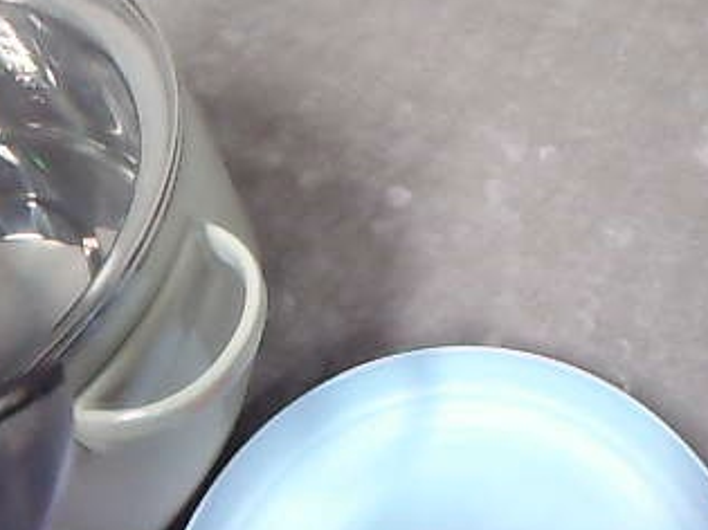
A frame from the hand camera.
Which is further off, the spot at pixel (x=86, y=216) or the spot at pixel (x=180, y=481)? the spot at pixel (x=86, y=216)
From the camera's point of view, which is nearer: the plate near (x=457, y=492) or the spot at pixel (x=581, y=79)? the plate near (x=457, y=492)
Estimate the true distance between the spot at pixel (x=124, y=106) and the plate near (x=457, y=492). about 18.7 cm
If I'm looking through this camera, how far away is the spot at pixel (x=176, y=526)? about 39.0 cm
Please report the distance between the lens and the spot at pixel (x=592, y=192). about 44.8 cm
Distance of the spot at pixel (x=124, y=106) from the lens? about 36.9 cm
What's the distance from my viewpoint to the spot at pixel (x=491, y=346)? about 41.3 cm
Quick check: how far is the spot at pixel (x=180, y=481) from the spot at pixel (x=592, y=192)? about 21.7 cm
